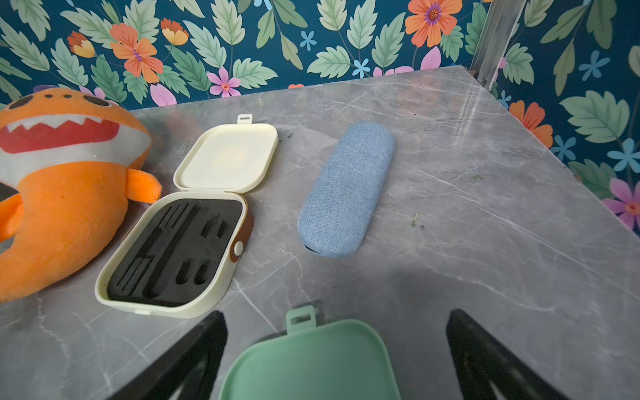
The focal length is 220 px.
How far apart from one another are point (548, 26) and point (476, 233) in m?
0.30

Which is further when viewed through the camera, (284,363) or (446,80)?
(446,80)

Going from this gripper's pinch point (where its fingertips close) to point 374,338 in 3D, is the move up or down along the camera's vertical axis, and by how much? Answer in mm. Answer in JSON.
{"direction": "down", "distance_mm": 40}

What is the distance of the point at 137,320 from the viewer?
6.96 inches

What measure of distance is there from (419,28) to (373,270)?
1.217 ft

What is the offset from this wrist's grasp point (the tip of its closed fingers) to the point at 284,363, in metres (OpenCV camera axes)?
(-0.028, 0.054, 0.056)

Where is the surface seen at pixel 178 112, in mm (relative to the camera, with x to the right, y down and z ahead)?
(-262, -141, 400)

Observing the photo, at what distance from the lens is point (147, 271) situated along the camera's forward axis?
0.605 ft

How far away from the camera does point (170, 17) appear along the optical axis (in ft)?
1.09

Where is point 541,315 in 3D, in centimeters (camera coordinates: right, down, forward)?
(15.1, 7.7, 15.6)

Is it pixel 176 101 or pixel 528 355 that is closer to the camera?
pixel 528 355

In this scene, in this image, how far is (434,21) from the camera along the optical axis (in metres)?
0.35

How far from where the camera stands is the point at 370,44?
371mm

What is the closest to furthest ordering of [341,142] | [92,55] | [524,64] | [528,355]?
[528,355] → [341,142] → [524,64] → [92,55]

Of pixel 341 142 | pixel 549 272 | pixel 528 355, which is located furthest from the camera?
pixel 341 142

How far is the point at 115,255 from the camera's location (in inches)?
7.50

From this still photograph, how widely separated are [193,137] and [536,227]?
1.404 feet

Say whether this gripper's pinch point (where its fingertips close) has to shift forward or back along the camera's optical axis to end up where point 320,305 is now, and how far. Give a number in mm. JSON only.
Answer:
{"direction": "forward", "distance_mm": 75}

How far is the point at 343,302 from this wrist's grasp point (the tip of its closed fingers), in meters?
0.08

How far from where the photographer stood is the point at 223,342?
0.326 ft

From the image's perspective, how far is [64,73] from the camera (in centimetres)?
37.5

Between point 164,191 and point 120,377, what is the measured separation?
17.2 cm

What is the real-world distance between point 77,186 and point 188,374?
214 mm

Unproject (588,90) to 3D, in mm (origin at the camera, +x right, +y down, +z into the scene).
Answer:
(301, -113, 255)

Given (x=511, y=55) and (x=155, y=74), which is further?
(x=155, y=74)

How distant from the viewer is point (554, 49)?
0.29 m
